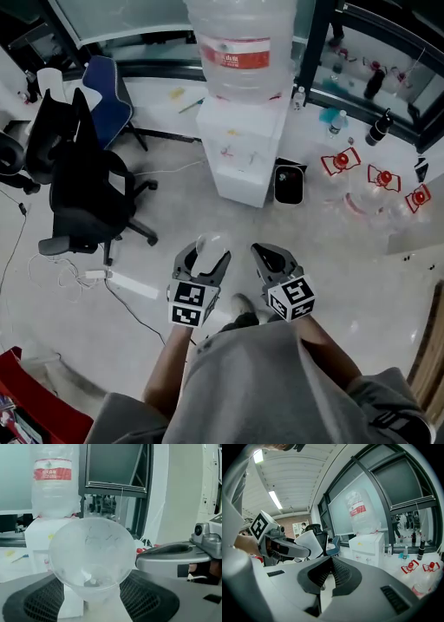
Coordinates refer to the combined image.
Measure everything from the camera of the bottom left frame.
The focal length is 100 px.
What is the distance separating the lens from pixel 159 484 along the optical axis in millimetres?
1189

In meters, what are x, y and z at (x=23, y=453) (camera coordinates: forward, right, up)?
(0.620, -0.850, 0.781)

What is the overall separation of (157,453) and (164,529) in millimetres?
970

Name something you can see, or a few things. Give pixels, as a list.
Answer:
- translucent plastic cup (91, 550)

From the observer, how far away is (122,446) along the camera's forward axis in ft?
3.64

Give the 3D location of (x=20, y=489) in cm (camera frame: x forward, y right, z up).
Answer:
(74.0, -91.2, 43.1)

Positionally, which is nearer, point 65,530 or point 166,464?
point 65,530

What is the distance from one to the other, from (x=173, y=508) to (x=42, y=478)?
122.8 centimetres

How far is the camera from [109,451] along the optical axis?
1085 mm

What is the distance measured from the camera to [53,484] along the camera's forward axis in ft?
1.26

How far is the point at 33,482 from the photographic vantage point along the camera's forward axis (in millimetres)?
363

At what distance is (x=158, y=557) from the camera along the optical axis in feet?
0.47

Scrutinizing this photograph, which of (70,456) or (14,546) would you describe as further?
(14,546)

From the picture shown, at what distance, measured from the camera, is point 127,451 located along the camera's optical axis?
1.17 m

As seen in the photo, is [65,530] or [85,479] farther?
[85,479]

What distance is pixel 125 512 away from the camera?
73.77 inches

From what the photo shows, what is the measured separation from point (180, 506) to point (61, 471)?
1133 mm

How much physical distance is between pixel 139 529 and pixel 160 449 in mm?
1146
